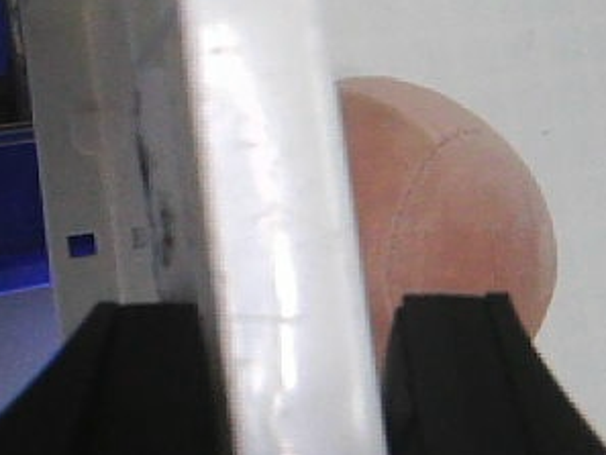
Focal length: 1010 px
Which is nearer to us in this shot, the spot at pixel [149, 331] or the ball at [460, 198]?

The spot at pixel [149, 331].

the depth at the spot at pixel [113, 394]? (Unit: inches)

3.8 inches.

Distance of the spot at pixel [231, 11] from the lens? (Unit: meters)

0.100 meters.

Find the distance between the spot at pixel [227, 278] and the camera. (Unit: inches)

3.8 inches.

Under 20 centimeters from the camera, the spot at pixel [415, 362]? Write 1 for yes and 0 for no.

1

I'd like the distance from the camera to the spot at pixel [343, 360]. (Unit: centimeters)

9.8 centimeters.

